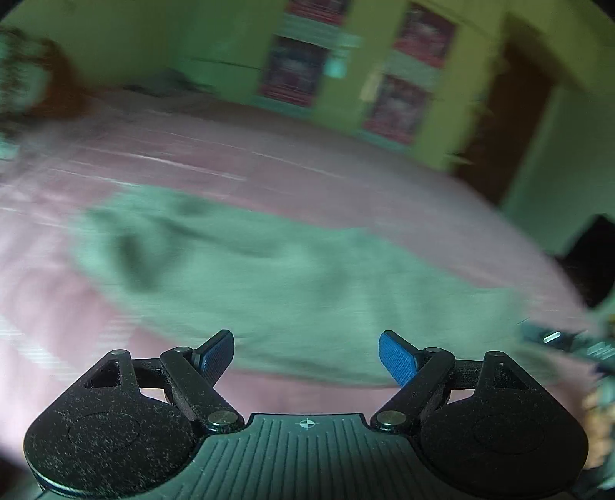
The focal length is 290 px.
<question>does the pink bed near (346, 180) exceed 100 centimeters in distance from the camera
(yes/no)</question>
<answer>No.</answer>
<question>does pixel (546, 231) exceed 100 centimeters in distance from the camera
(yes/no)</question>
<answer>Yes.</answer>
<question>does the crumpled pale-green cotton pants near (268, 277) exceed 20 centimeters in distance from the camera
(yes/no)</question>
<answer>Yes.</answer>
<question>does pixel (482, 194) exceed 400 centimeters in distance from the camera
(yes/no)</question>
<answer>No.</answer>
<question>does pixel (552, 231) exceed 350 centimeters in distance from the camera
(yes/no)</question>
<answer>No.</answer>
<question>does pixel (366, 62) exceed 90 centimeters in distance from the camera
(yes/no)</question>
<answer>Yes.</answer>
